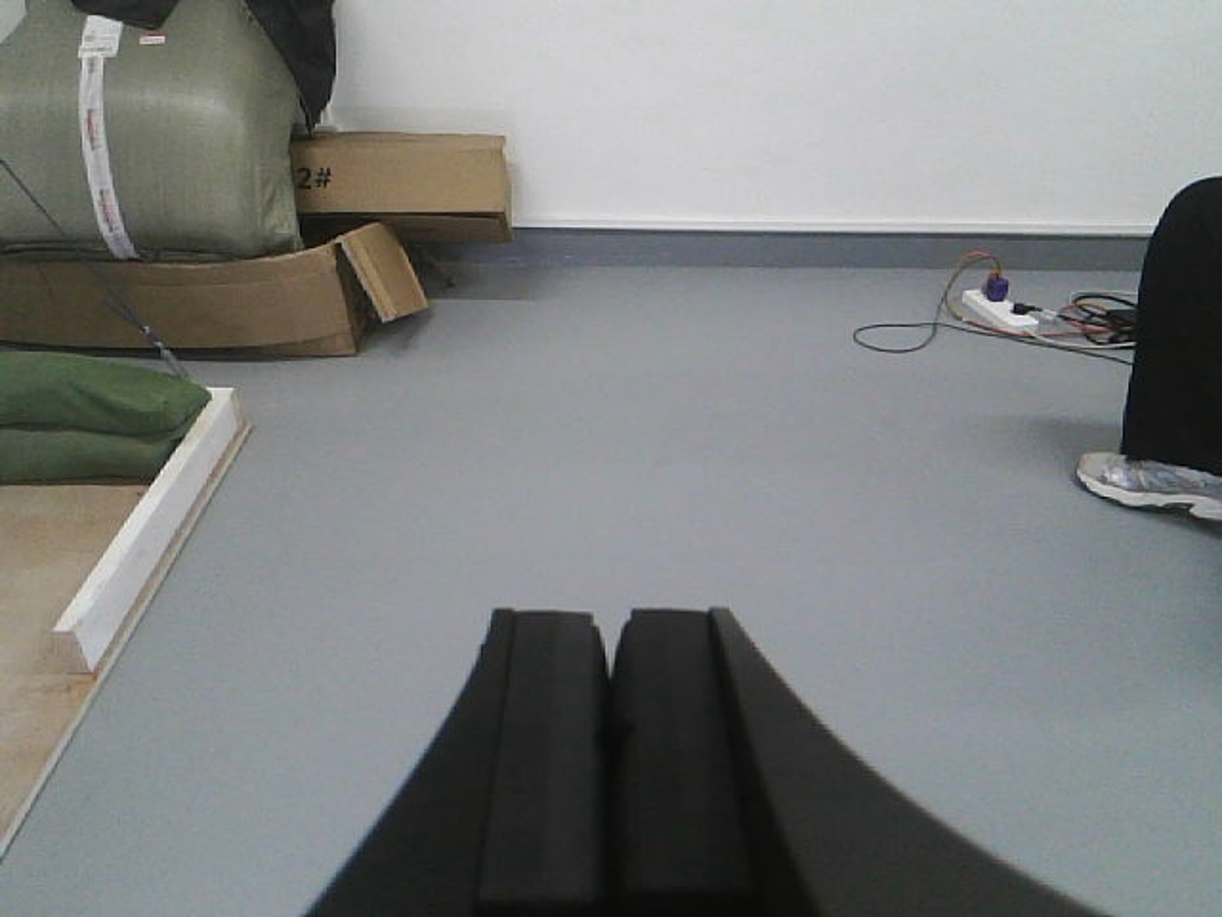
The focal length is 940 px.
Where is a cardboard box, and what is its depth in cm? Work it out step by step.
Pixel: (434, 186)
Edge pixels: (400, 134), (400, 237)
Apparent span = 237 - 134 = 103 px
Real span ≈ 25.2 cm
Distance from the camera = focal length × real span / apparent span = 940 × 25.2 / 103 = 230.0 cm
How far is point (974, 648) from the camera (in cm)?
139.0
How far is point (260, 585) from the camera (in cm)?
147.8
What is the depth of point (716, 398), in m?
2.013
